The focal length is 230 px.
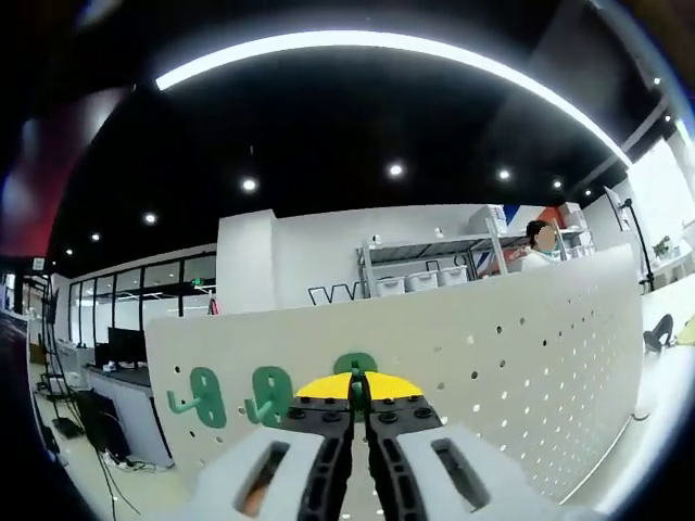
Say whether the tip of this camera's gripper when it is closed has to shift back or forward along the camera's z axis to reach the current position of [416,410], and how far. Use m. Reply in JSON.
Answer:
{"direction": "back", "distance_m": 0.058}

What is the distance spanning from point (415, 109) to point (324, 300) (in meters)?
2.32

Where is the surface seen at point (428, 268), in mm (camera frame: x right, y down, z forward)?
(929, 38, 2748)

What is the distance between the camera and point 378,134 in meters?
2.22

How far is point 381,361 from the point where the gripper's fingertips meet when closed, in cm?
2.1

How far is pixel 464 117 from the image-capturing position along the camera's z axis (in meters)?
1.97

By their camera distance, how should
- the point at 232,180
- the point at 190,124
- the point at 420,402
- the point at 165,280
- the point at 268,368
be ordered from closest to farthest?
1. the point at 420,402
2. the point at 268,368
3. the point at 190,124
4. the point at 232,180
5. the point at 165,280

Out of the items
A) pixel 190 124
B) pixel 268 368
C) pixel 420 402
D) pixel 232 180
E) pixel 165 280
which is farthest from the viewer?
pixel 165 280

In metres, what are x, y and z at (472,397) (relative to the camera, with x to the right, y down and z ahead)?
(0.081, 0.089, 0.121)

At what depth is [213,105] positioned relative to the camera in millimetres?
1513

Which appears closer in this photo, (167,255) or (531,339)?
(531,339)

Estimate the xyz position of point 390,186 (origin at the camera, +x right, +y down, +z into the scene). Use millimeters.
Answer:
(493, -1063, 2920)

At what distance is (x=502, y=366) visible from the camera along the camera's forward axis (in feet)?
0.42

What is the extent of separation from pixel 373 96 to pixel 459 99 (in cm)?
93.3

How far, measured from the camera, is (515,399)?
4.70 inches

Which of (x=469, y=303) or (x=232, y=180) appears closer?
(x=469, y=303)

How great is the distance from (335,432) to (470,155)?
3.26m

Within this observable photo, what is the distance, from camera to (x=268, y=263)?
234.5 cm

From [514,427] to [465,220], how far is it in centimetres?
330.3

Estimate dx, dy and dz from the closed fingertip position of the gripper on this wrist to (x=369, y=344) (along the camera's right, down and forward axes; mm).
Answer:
(12, -4, 5)

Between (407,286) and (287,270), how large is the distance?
1.40m

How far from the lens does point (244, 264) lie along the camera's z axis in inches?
91.60

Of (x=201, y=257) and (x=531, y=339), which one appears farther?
(x=201, y=257)

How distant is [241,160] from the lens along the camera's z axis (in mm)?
2275

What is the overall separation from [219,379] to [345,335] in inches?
3.53

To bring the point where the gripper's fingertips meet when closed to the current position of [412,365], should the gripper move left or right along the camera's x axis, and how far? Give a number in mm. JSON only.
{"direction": "right", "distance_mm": 38}

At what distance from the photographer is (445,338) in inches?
5.20
